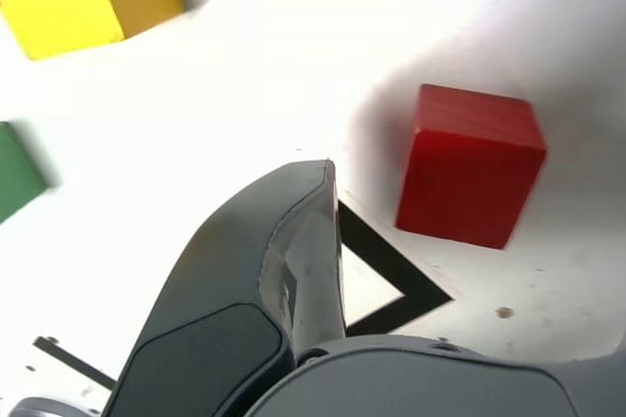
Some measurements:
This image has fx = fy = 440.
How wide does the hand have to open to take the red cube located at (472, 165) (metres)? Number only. 0.040
